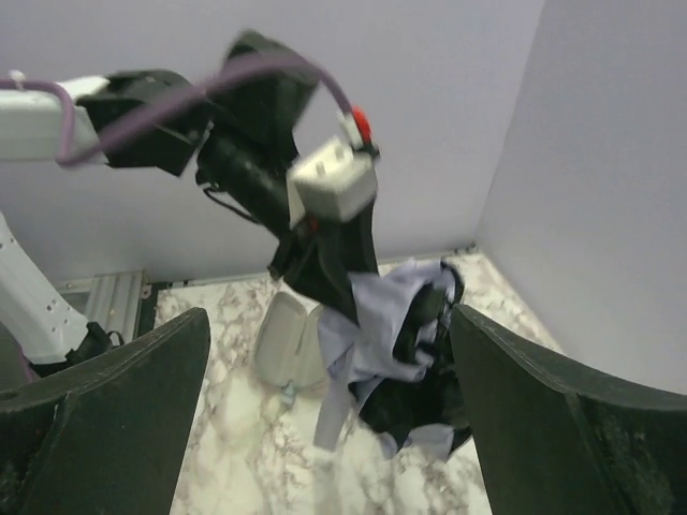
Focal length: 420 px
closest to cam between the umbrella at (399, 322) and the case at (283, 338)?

The umbrella

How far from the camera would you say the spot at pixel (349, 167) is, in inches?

About 10.5in

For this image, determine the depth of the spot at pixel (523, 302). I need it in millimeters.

About 865mm

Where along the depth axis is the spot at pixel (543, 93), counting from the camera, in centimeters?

About 74.0cm

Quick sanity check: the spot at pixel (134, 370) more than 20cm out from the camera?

No

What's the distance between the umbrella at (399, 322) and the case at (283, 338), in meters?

About 0.466m

